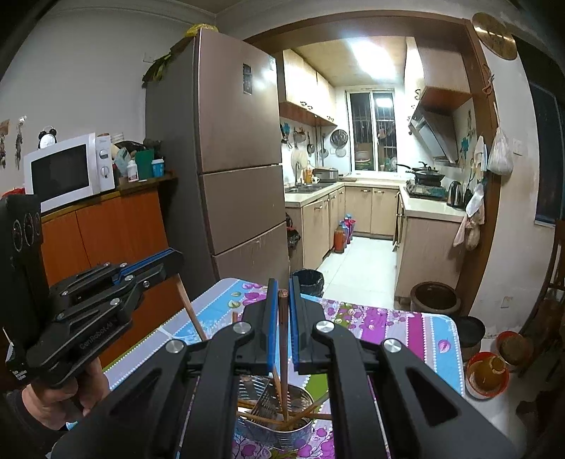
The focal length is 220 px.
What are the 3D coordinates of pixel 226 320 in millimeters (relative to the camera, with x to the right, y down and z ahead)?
(-159, 240, 553)

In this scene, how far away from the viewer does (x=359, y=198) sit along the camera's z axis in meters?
2.84

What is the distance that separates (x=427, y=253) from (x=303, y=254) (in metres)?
1.02

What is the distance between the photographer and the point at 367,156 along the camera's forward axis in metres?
3.12

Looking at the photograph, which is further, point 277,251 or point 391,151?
point 391,151

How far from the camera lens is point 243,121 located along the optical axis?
0.91m

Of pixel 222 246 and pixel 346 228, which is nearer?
pixel 222 246

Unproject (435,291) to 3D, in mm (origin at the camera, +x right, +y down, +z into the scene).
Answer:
(1100, 419, 1247)

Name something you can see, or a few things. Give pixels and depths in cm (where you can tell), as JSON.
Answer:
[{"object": "microwave", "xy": [67, 170]}, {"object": "table", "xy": [406, 328], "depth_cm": 44.8}, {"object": "black bin", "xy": [309, 281], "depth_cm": 169.9}, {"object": "dark jar", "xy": [434, 298], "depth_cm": 123.4}, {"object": "tall brown fridge", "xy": [233, 148], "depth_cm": 89.0}]

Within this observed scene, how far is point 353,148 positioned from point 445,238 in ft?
7.91

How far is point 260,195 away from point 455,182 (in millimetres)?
1525

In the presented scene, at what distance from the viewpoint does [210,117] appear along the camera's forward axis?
75.6 centimetres

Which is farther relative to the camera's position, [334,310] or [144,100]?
[144,100]

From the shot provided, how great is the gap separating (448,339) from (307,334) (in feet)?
1.79

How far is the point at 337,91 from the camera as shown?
2826 millimetres

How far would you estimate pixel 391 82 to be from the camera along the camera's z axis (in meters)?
2.30

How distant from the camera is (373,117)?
9.318 ft

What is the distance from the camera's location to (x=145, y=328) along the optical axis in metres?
0.84
